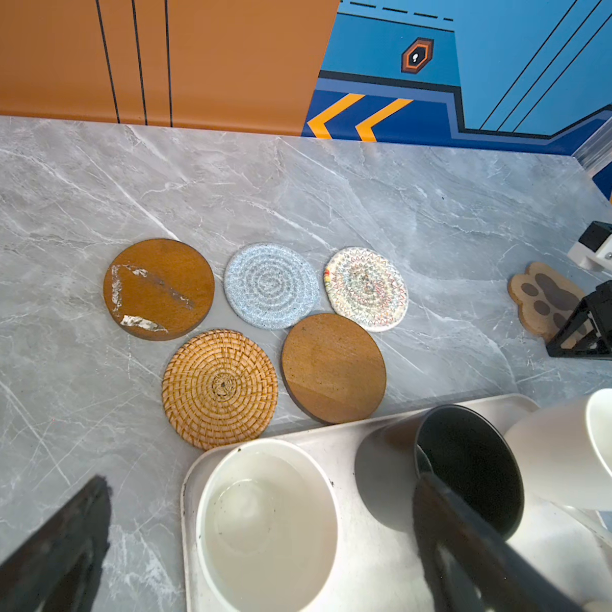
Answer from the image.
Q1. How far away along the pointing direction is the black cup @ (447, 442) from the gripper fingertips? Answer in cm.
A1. 14.5cm

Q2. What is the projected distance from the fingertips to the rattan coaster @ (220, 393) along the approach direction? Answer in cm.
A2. 18.8cm

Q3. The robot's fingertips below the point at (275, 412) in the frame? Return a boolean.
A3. true

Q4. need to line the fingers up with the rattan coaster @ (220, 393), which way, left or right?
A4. left

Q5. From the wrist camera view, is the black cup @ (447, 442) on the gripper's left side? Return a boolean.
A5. false

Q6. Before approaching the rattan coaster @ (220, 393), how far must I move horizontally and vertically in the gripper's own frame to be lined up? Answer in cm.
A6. left 3.8cm, then down 12.8cm

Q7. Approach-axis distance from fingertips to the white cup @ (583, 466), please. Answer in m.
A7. 0.115m

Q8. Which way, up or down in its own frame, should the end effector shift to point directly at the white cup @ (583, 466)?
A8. down

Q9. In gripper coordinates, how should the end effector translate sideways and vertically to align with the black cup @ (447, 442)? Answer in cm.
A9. right 15.8cm, then down 14.3cm

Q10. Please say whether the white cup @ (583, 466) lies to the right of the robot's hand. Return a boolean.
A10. true

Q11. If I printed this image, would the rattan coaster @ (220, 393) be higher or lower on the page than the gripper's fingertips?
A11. higher

